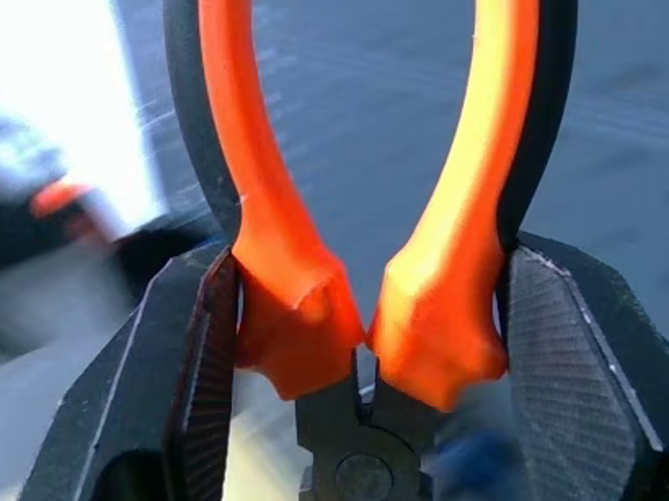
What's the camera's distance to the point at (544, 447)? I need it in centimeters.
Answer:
approximately 7.9cm
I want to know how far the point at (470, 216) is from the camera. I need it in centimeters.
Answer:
approximately 8.2cm
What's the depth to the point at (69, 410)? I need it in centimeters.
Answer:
approximately 6.6cm
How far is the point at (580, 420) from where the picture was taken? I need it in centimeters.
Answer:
approximately 7.1cm
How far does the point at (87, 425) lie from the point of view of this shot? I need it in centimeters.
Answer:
approximately 6.3cm
